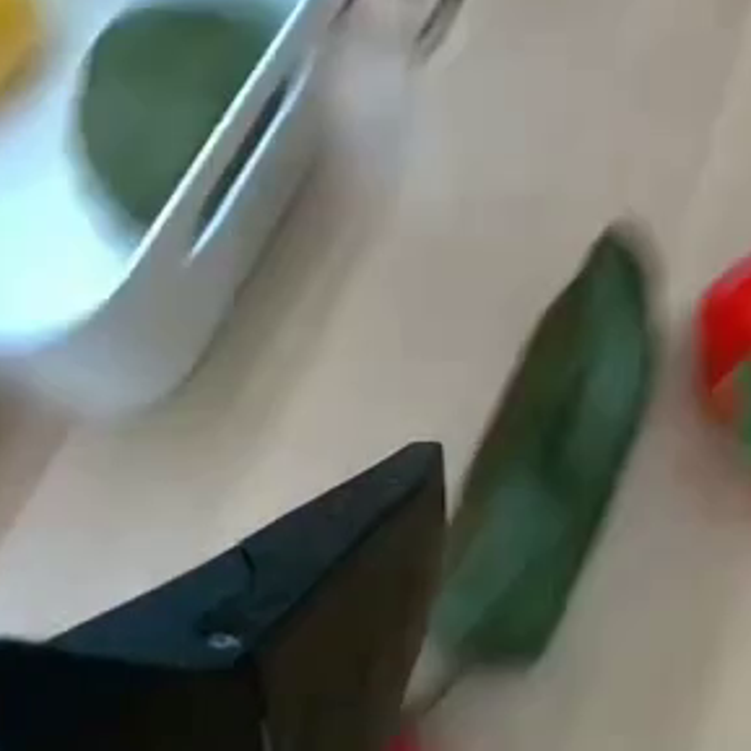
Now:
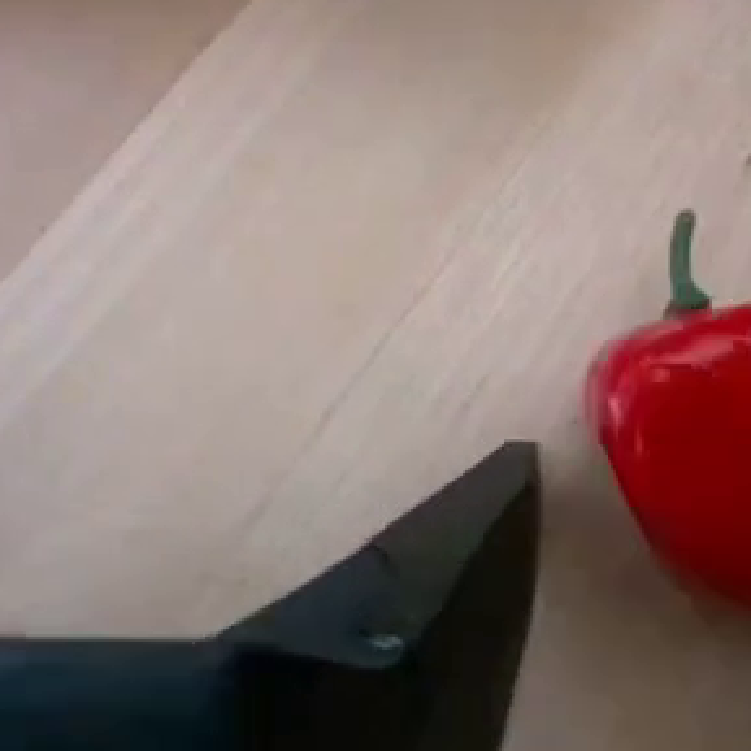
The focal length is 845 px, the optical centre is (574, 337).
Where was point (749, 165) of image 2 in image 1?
hidden
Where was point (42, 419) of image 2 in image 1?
out of view
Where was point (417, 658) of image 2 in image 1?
on the gripper
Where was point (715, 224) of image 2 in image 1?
hidden
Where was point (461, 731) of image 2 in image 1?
on the gripper
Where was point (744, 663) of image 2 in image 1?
out of view
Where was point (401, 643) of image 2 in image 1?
on the gripper
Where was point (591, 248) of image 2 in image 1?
hidden
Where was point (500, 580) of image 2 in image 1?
on the gripper
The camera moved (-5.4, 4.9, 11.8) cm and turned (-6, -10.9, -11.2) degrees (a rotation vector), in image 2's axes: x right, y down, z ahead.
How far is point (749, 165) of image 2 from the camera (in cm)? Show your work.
Match in image 1: hidden, so can't triangulate
Depth by eye ~ 12.6 cm
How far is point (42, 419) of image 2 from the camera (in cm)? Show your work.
Match in image 1: out of view, so can't triangulate
Depth by eye ~ 10.9 cm
